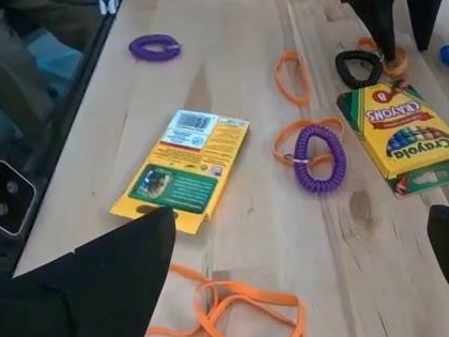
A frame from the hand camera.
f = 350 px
<question>Please check if the purple coil at (315, 185)'s width goes beyond 20 mm.
A: No B: Yes</question>
<answer>B</answer>
<question>In the actual world, the glossy crayon box at (408, 138) is how far from the purple coil at (315, 185)?
A: 90 mm B: 43 mm C: 62 mm D: 131 mm</question>
<answer>A</answer>
